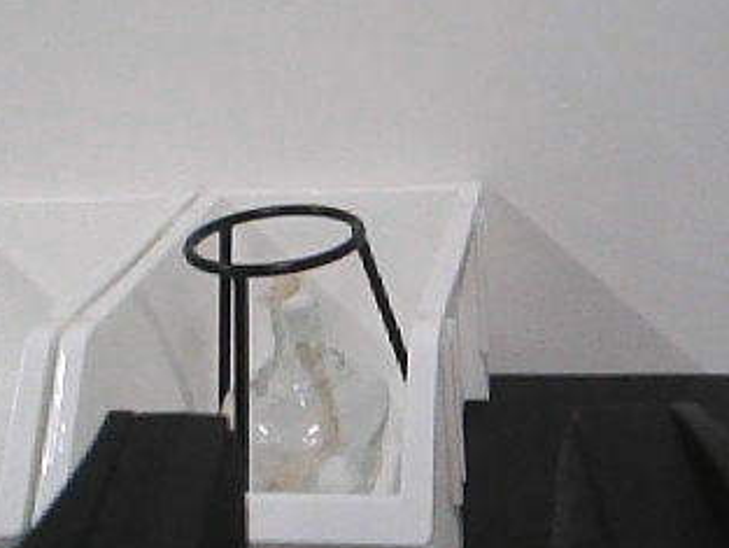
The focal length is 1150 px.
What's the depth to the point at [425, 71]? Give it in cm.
59.8

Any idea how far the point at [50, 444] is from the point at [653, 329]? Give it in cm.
32.7

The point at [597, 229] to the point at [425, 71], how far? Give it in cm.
12.5

